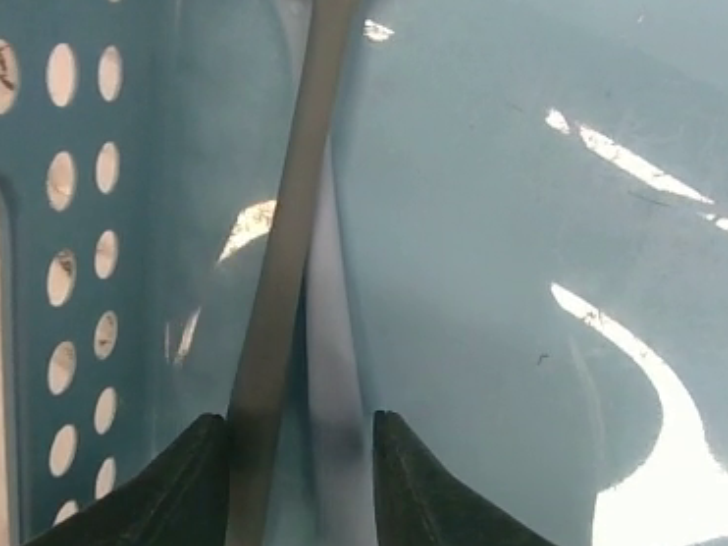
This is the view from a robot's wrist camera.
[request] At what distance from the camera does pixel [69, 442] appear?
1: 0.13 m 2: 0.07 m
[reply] 1: 0.13 m
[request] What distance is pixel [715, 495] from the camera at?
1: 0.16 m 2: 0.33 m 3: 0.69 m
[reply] 1: 0.16 m
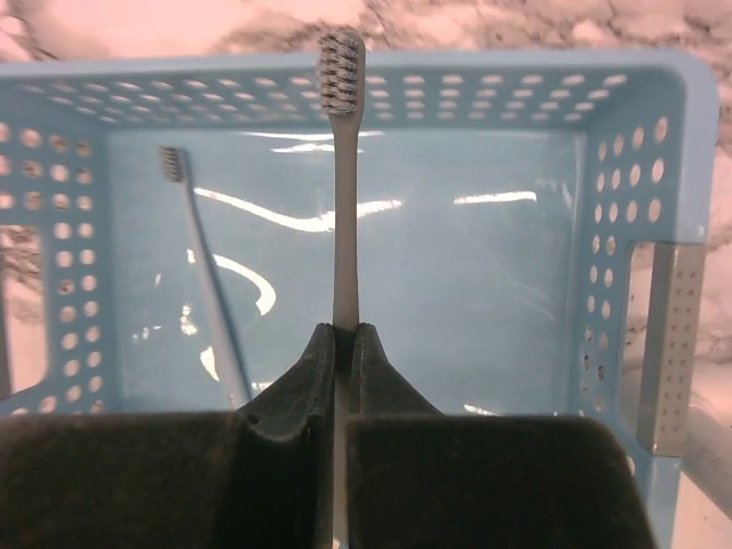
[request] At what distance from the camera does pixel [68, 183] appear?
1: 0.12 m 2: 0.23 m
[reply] 2: 0.23 m
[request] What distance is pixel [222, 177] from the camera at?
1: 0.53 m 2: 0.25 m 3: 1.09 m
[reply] 2: 0.25 m
